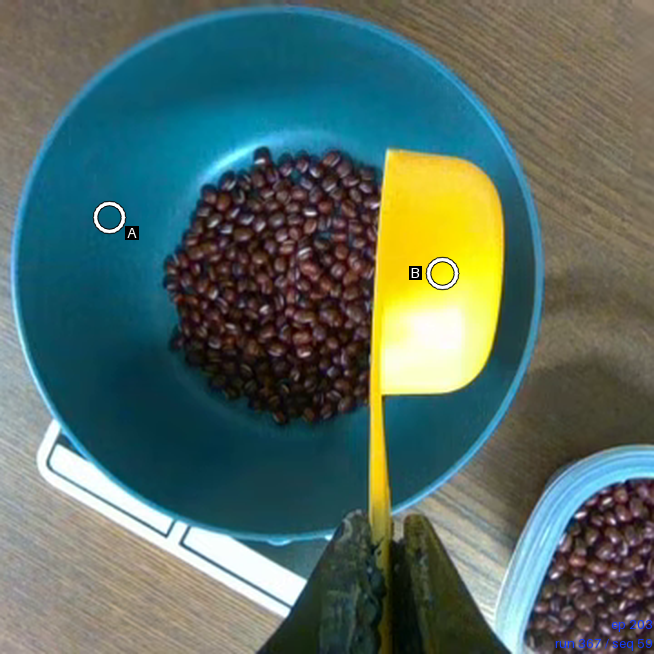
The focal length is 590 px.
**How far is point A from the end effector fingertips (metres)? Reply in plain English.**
The straight-line distance between the gripper tips and point A is 0.178 meters.

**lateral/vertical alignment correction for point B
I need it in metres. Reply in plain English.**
Aiming the tool tip at point B without moving forward requires 0.010 meters right and 0.030 meters up.

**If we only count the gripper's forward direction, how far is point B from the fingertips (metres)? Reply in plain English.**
Along where the gripper points, the separation between its tips and point B is 0.044 meters.

